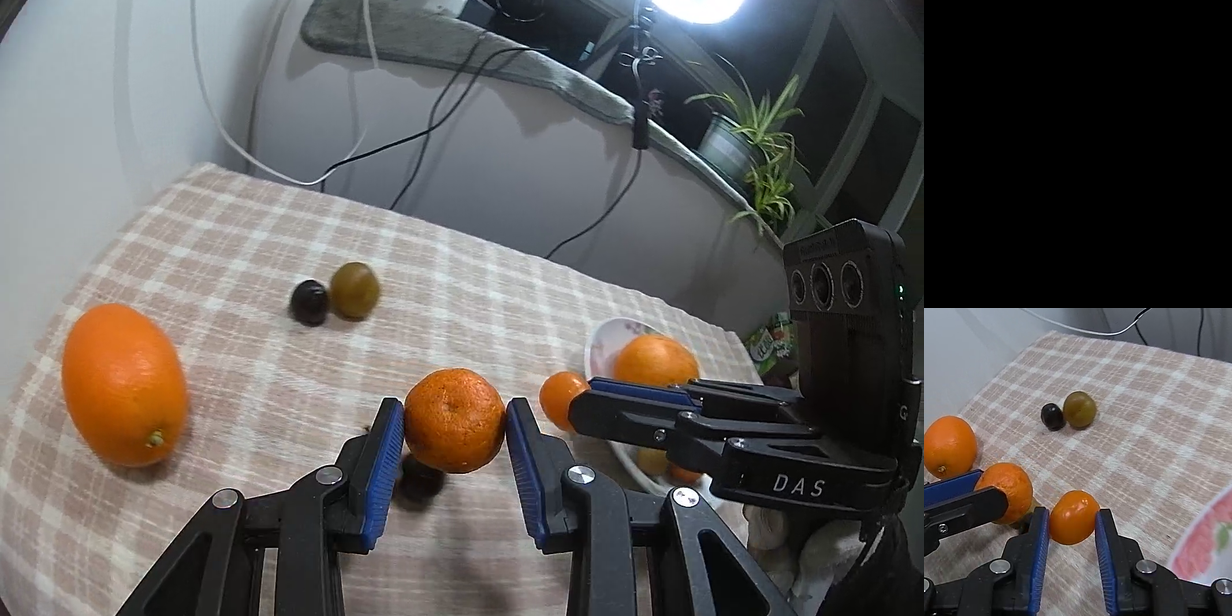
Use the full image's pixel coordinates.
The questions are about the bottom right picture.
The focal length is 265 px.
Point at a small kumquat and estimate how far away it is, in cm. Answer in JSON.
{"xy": [1072, 517], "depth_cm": 12.7}
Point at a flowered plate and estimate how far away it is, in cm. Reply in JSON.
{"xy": [1217, 517], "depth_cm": 13.0}
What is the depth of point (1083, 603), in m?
0.16
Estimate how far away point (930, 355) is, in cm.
32.4
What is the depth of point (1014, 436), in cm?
29.0
